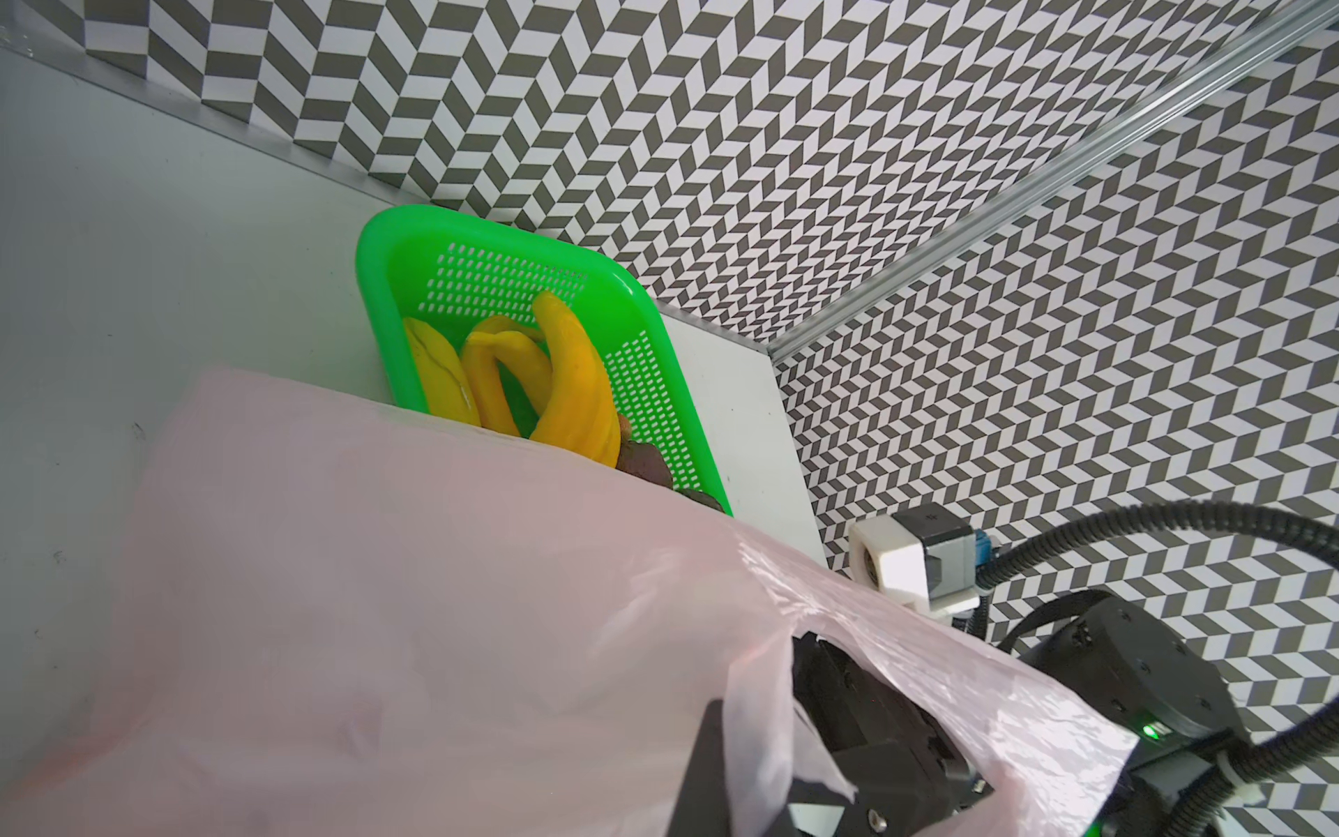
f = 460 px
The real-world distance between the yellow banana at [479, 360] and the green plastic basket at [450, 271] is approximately 68 mm.
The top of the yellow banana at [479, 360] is 66 mm above the tabletop.
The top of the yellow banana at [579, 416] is 118 mm above the tabletop.
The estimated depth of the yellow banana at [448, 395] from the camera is 356 mm.
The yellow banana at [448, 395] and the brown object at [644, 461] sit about 171 mm from each other.
